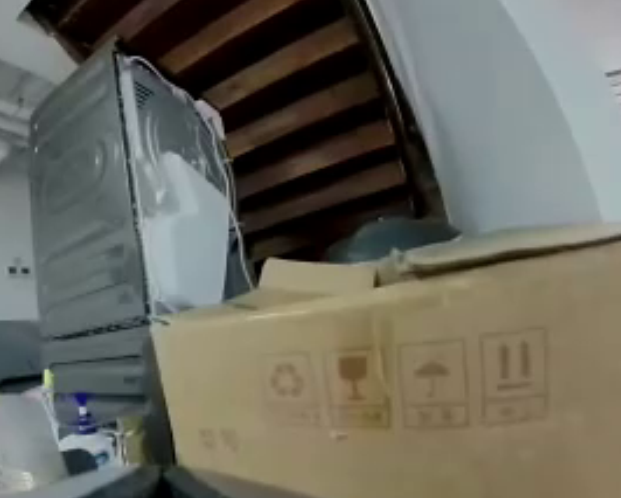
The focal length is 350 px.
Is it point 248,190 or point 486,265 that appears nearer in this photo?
point 486,265

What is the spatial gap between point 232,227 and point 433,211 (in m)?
1.55

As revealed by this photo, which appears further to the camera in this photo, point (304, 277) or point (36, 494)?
point (304, 277)

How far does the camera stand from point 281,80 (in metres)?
1.66

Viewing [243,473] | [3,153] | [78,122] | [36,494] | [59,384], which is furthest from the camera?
[3,153]

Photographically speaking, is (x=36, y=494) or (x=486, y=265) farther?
(x=486, y=265)

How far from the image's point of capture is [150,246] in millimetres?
758

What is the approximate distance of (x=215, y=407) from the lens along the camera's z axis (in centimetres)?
33.8

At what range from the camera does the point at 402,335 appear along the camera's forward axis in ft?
0.93

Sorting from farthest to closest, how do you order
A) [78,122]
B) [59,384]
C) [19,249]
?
[19,249] → [78,122] → [59,384]

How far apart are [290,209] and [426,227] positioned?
1204 millimetres

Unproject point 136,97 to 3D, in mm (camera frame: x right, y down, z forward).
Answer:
(-447, -440, 864)

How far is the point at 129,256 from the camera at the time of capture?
2.415ft

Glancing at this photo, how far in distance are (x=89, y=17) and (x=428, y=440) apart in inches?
78.22

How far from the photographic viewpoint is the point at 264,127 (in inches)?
73.98

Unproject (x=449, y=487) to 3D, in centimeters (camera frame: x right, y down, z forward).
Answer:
(13.0, 18.9, 27.1)

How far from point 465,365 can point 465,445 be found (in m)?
0.07

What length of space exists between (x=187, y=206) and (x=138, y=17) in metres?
1.18

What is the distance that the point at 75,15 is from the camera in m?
1.27

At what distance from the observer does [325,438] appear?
30.0cm

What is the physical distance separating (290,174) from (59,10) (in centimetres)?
150.4

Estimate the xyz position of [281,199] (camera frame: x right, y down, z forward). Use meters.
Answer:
(-0.176, -0.311, 2.283)

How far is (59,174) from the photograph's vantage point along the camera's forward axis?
33.39 inches
